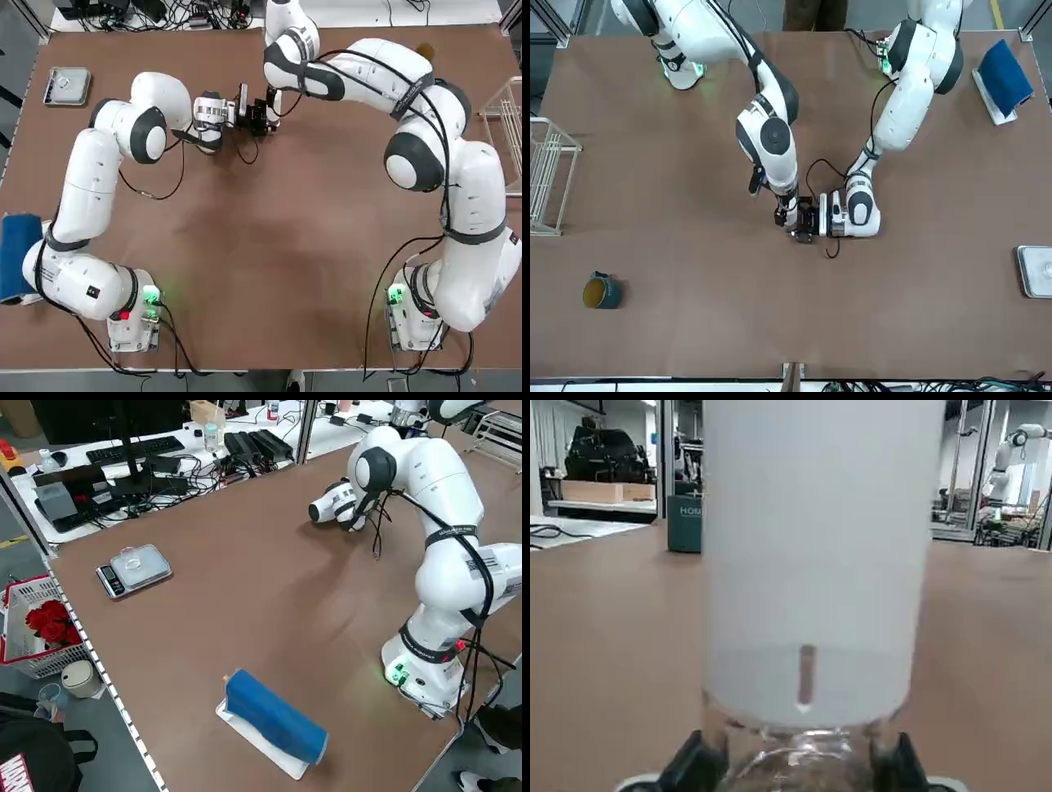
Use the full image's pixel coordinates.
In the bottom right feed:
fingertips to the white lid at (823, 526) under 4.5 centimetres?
nope
